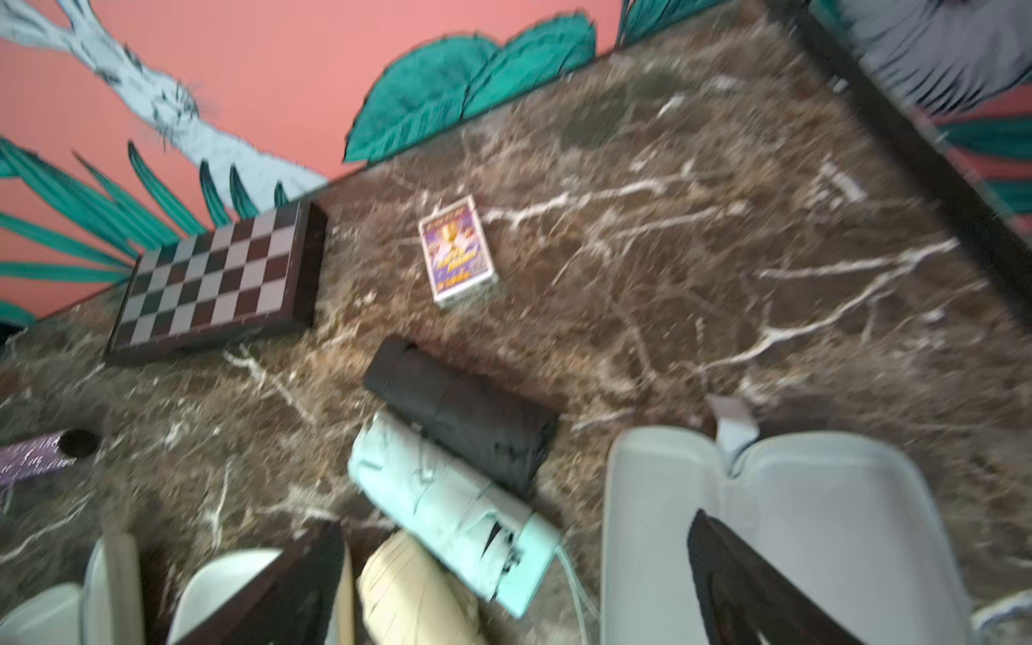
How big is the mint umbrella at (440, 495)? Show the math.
Actual size ≈ 16.4 cm
Endpoints: (362, 426), (541, 583)
Size in the image = √((541 - 362)² + (583 - 426)²) = 238 px
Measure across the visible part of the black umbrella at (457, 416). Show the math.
Actual size ≈ 5.7 cm
Endpoints: (443, 446), (479, 374)
Size in the image = √((479 - 443)² + (446 - 374)²) = 80 px
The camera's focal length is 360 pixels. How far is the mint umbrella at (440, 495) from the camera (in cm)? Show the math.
Depth = focal length · actual size / size in the image = 360 · 16.4 / 238 = 24.8 cm
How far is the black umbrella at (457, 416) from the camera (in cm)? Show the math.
Depth = focal length · actual size / size in the image = 360 · 5.7 / 80 = 25.6 cm
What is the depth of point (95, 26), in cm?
32.8
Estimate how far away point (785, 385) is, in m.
0.25
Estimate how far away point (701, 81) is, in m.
0.35
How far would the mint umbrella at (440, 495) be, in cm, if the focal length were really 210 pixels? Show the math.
Depth = focal length · actual size / size in the image = 210 · 16.4 / 238 = 14.5 cm
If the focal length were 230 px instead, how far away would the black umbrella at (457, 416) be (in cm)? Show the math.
Depth = focal length · actual size / size in the image = 230 · 5.7 / 80 = 16.4 cm
